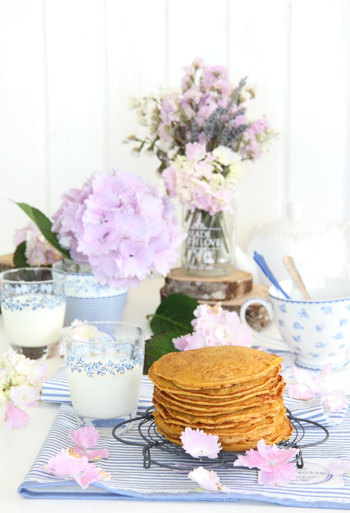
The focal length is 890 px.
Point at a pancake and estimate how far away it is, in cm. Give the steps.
Position in the image: (221, 396)
Edges: (153, 385), (284, 406)
Size in pixels = √((284 − 153)² + (406 − 385)²) = 133 px
Real size ≈ 10.2 cm
Depth = focal length × real size ÷ size in pixels = 890 × 10.2 ÷ 133 = 68.3 cm
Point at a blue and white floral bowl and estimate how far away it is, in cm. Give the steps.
Position in the image: (91, 298)
Edges: (52, 267), (122, 313)
Size in pixels = √((122 − 52)² + (313 − 267)²) = 84 px
Real size ≈ 9.1 cm
Depth = focal length × real size ÷ size in pixels = 890 × 9.1 ÷ 84 = 96.4 cm
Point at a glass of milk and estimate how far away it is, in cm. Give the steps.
Position in the image: (104, 373)
Edges: (102, 320), (107, 435)
Size in pixels = √((107 − 102)² + (435 − 320)²) = 115 px
Real size ≈ 9.5 cm
Depth = focal length × real size ÷ size in pixels = 890 × 9.5 ÷ 115 = 73.5 cm
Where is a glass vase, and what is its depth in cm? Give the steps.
Position in the image: (208, 243)
Edges: (208, 213), (208, 277)
Size in pixels = 277 − 213 = 64 px
Real size ≈ 7.6 cm
Depth = focal length × real size ÷ size in pixels = 890 × 7.6 ÷ 64 = 105.7 cm
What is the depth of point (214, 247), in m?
1.053
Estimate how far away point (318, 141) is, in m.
1.261
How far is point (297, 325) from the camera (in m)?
0.870
